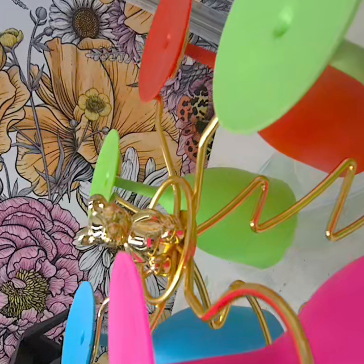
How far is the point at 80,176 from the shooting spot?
2.470 feet

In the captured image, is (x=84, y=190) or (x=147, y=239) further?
(x=84, y=190)

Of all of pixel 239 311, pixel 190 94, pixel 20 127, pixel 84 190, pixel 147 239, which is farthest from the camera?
pixel 190 94

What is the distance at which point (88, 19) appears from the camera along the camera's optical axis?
29.27 inches

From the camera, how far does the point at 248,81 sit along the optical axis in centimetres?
14.0

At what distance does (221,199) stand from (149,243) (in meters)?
0.133

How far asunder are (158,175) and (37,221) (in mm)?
264

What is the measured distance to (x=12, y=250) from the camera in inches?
27.74

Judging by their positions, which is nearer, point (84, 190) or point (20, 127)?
point (20, 127)

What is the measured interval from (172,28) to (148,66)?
36mm

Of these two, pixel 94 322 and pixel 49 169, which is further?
pixel 49 169

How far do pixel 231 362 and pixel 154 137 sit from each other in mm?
719

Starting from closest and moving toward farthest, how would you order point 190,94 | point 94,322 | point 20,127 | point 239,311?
point 94,322 < point 239,311 < point 20,127 < point 190,94

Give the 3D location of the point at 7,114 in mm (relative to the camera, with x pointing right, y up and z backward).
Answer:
(-325, 113, -688)

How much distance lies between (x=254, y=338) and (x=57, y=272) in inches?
21.34

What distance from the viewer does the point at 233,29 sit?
0.531 ft

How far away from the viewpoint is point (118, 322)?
0.407ft

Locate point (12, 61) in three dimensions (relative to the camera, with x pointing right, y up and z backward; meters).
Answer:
(-0.312, 0.203, -0.687)

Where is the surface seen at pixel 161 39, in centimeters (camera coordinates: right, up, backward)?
(-1.4, 8.4, -24.9)

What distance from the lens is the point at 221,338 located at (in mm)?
294

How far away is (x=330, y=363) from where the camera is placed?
0.118 metres

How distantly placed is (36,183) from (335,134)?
0.593 metres

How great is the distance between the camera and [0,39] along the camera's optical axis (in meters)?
0.677
